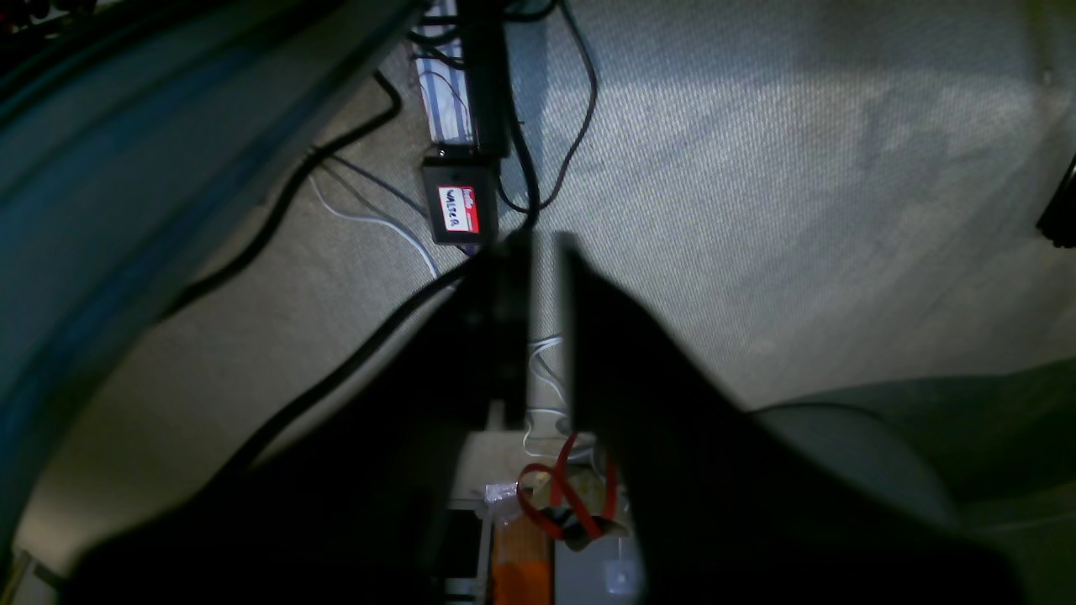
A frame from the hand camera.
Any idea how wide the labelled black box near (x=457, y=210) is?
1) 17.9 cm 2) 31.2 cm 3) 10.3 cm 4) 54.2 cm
3) 10.3 cm
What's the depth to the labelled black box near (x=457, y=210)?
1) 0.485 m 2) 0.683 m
2) 0.683 m
